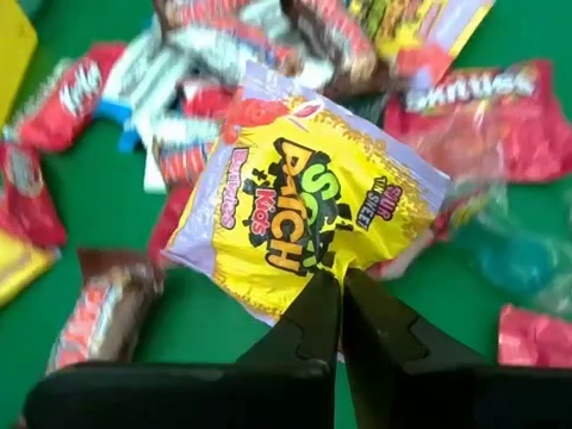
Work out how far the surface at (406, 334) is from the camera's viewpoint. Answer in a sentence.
The range from the camera to the surface at (406, 334) is 66 mm.
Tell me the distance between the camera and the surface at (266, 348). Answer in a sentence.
The surface at (266, 348) sits 62 mm from the camera.
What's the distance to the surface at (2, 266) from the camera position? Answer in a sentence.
Measured from the camera, the surface at (2, 266) is 209 mm away.
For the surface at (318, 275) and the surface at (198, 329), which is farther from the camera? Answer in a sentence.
Measured from the camera, the farther of the surface at (318, 275) and the surface at (198, 329) is the surface at (198, 329).
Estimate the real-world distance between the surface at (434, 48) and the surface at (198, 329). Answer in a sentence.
The surface at (434, 48) and the surface at (198, 329) sit about 184 mm from each other.
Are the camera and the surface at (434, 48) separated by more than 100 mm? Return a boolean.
true
